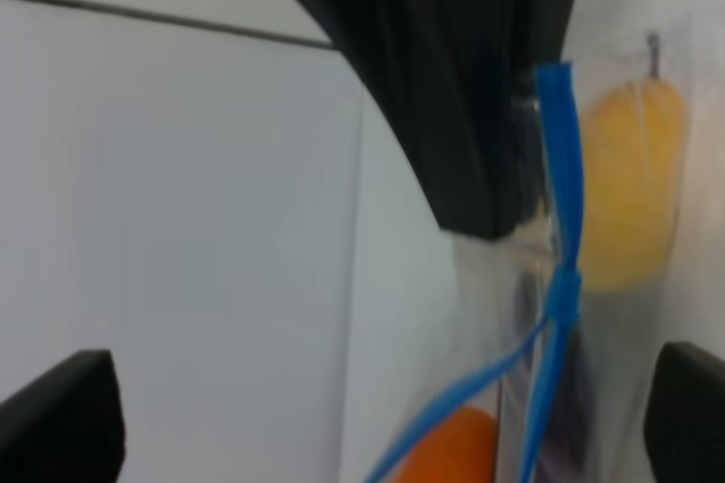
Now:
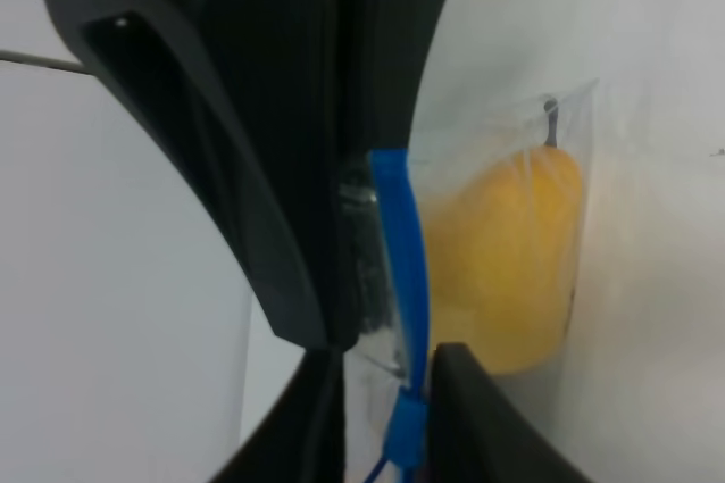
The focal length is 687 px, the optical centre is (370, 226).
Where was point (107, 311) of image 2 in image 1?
[228, 248]
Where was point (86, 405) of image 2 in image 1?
[213, 330]
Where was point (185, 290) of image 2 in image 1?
[295, 229]
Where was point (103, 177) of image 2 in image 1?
[220, 126]
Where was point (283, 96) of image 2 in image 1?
[476, 26]
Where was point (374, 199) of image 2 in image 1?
[537, 107]
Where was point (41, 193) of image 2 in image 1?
[167, 142]
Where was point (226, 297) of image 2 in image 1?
[331, 235]
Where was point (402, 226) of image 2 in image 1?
[560, 127]
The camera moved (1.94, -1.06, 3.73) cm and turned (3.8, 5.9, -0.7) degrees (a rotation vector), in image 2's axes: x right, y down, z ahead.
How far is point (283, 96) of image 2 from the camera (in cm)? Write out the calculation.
In image 1: (476, 26)
Lens distortion: small
With the camera's turn undone = (476, 26) rotated by (-3.8, -5.9, 0.7) degrees = (405, 77)
Shift in x = 405 - 283 = 122 px
Pixels from centre = 405 - 370 = 35 px
Depth = (focal length * move right - pixels from centre * move ahead) / shift = (687 * 1.94 - 35 * 3.73) / 122 = (1332.78 - 130.55) / 122 = 1202.23 / 122 = 9.9 cm
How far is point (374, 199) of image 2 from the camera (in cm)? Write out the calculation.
In image 1: (537, 107)
Lens distortion: small
With the camera's turn undone = (537, 107) rotated by (-3.8, -5.9, 0.7) degrees = (464, 157)
Shift in x = 464 - 374 = 90 px
Pixels from centre = 464 - 370 = 94 px
Depth = (focal length * move right - pixels from centre * move ahead) / shift = (687 * 1.94 - 94 * 3.73) / 90 = (1332.78 - 350.62) / 90 = 982.16 / 90 = 10.9 cm
